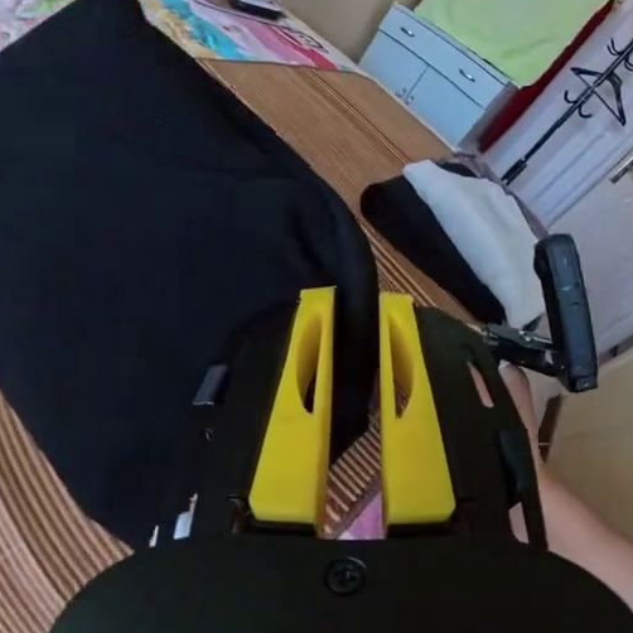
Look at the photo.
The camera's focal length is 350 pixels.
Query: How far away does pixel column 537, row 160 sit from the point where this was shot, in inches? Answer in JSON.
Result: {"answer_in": 71.9}
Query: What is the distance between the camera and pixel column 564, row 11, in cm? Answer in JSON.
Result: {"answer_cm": 114.1}
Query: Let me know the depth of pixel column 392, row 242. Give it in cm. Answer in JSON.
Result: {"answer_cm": 57.7}
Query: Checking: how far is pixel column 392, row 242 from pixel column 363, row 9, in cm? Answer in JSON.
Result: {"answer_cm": 193.3}
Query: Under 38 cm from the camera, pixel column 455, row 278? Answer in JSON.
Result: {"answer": false}
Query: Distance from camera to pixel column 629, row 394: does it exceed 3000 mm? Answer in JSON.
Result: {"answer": false}
